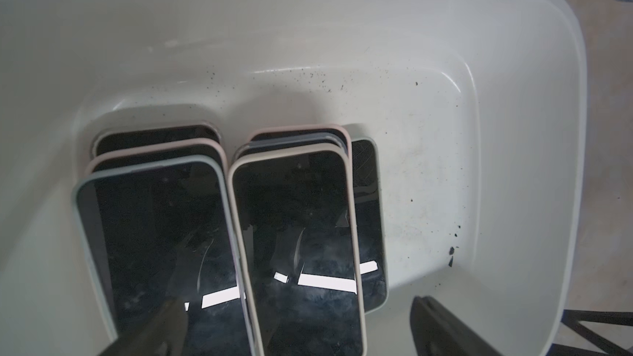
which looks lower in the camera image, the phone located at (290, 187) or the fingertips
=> The fingertips
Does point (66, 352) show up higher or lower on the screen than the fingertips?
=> Lower
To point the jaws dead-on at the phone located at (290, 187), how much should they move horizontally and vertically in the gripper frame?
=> Right by 0.0 in / up by 0.3 in
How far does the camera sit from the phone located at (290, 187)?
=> 5.8 in
